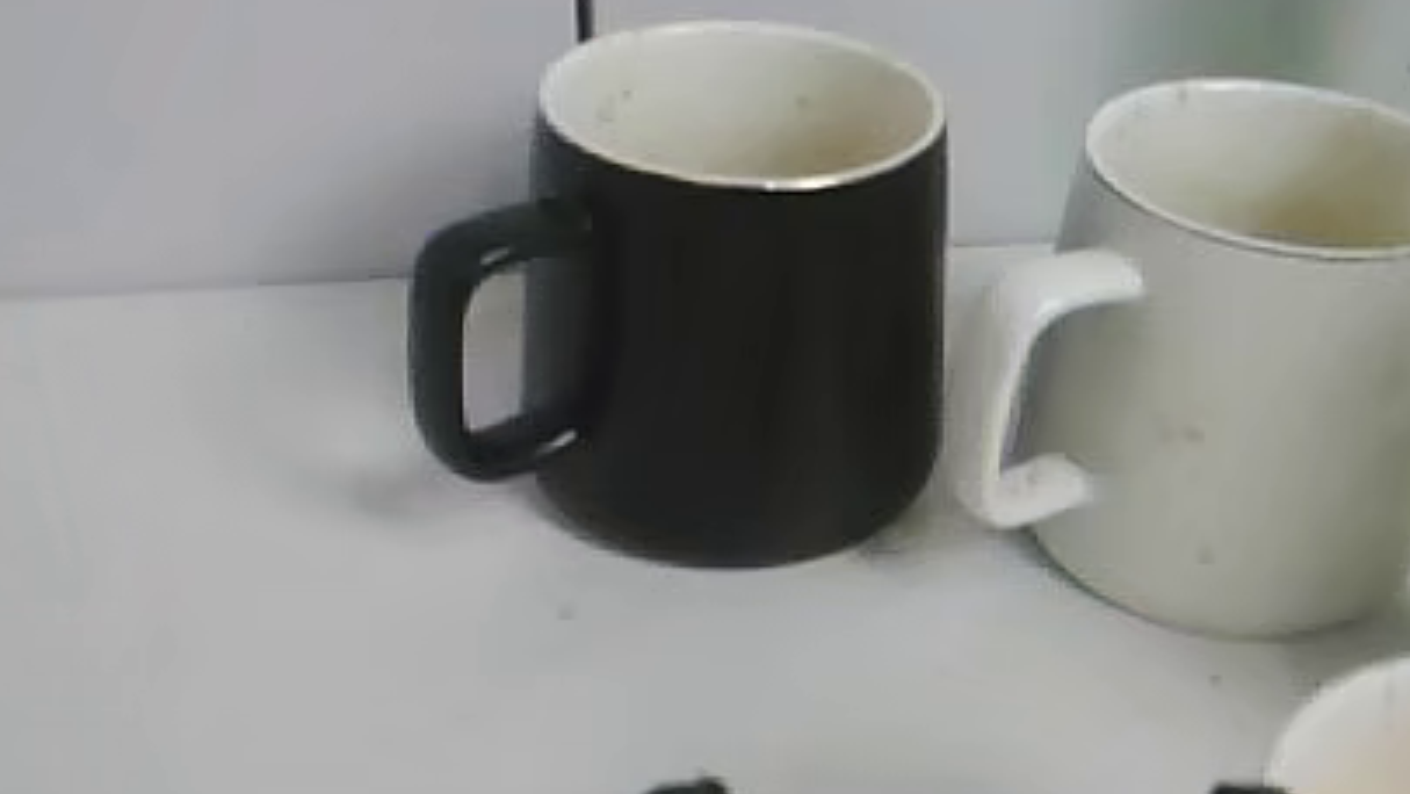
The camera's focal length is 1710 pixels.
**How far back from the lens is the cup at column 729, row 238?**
The cup at column 729, row 238 appears at a camera distance of 31.3 cm.

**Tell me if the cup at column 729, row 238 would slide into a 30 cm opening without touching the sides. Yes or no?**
yes

